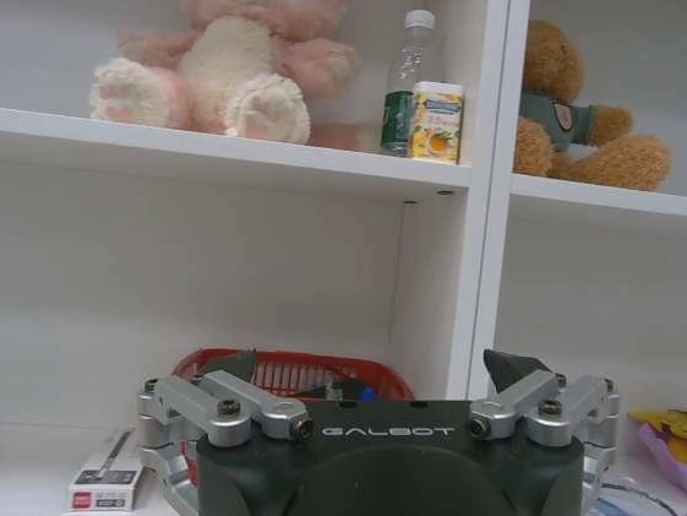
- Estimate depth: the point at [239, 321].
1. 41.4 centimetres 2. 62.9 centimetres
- 2. 62.9 centimetres
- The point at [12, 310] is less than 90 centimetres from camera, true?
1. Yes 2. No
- 1. Yes
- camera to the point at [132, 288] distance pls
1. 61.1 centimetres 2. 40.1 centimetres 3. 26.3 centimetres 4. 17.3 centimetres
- 1. 61.1 centimetres
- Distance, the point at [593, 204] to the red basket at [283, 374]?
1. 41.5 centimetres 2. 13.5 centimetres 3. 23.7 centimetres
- 1. 41.5 centimetres
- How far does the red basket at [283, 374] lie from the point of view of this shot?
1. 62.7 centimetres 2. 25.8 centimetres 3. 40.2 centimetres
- 1. 62.7 centimetres
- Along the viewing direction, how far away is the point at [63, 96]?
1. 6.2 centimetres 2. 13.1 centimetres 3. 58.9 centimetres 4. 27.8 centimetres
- 3. 58.9 centimetres
